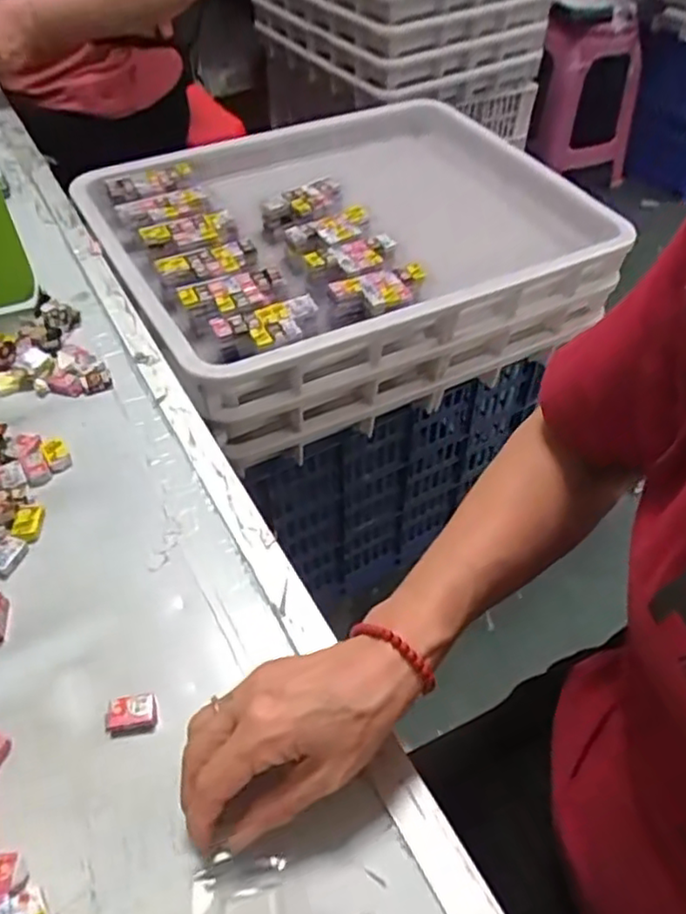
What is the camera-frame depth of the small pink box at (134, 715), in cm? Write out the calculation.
Opposite edges: (105, 717), (158, 717)
Actual size across the line of sight ≈ 3.1 cm
Size in pixels = 158 - 105 = 53 px
Focal length ≈ 670 px
Distance = focal length × actual size / size in pixels = 670 × 3.1 / 53 = 39.2 cm
